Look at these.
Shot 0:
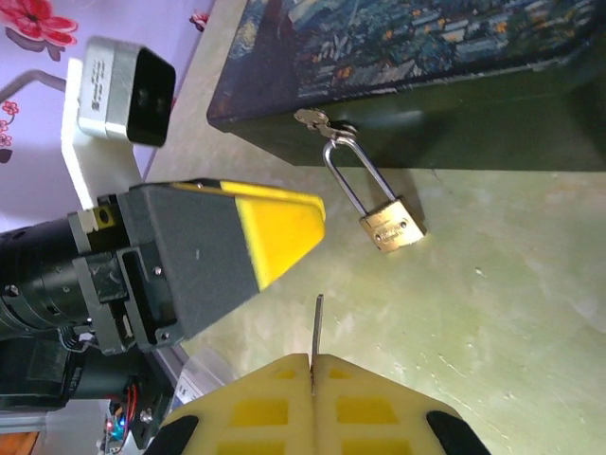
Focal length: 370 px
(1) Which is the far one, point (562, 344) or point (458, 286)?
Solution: point (458, 286)
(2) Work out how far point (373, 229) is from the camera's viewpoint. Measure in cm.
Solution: ~21.5 cm
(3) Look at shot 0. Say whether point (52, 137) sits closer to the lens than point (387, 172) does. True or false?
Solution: false
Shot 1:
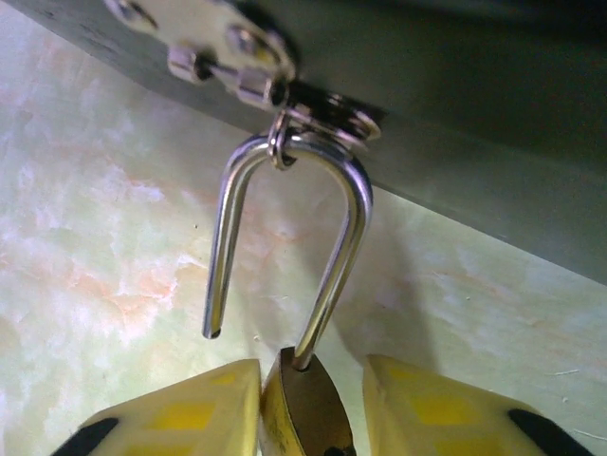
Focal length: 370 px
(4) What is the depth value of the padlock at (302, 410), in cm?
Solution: ~7.7 cm
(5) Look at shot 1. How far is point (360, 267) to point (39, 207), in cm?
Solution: ~15.4 cm
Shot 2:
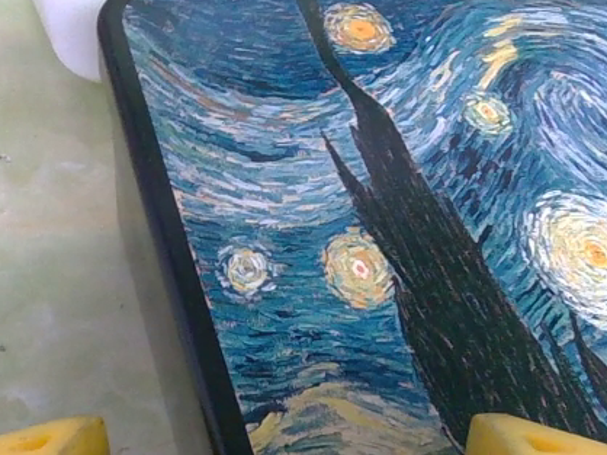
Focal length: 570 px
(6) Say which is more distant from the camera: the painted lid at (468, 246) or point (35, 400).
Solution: point (35, 400)
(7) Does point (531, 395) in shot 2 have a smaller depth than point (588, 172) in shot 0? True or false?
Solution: true
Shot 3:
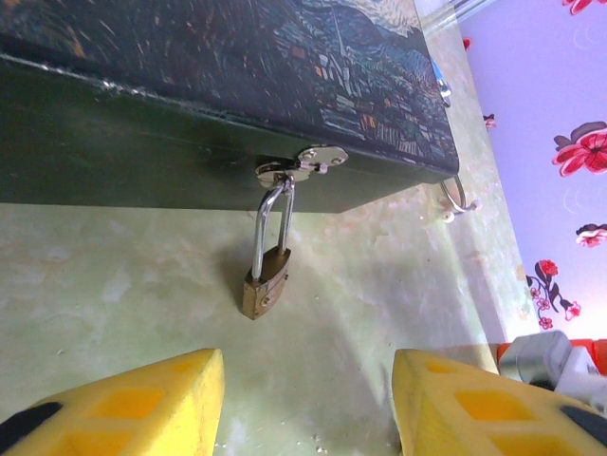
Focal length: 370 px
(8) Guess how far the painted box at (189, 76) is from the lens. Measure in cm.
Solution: ~8.8 cm
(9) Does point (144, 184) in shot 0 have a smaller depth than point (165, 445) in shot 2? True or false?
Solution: true
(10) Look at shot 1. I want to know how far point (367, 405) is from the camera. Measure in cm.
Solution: ~8.5 cm
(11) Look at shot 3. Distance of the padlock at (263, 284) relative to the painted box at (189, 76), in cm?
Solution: ~10.0 cm
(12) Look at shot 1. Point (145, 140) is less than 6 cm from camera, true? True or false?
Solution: false
